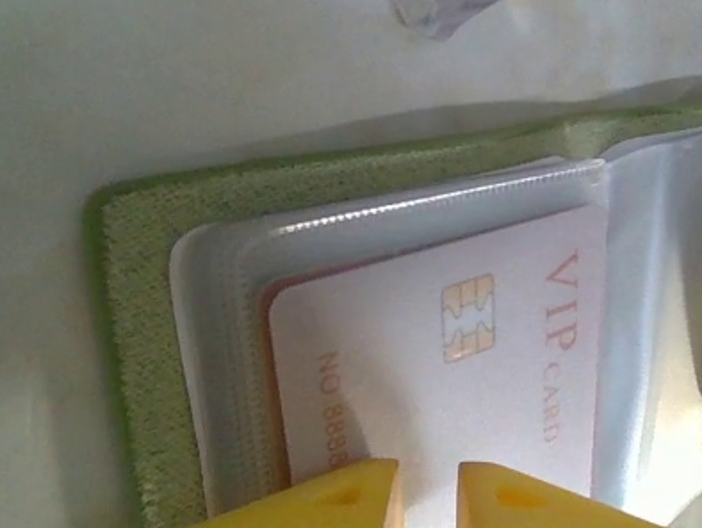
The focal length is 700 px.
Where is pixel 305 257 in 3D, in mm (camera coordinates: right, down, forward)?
(-5, -1, 80)

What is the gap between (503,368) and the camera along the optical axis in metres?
0.099

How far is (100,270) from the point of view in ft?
0.251

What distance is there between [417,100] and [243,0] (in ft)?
0.092

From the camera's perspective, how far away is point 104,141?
7.4cm

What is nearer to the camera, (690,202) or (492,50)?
(492,50)

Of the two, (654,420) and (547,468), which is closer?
(547,468)

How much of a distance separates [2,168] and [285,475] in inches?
1.81

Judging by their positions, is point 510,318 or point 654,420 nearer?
point 510,318

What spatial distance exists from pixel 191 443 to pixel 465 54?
0.063 meters

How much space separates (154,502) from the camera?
84 millimetres

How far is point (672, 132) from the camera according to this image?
0.422 feet

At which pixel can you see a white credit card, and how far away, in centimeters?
(462, 341), 9.3 centimeters

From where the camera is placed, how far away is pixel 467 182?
90 millimetres

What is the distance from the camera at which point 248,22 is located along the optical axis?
0.079m

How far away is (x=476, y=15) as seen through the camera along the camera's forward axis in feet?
0.317

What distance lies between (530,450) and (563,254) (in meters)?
0.031

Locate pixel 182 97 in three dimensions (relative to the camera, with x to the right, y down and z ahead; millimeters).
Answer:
(-18, -18, 77)
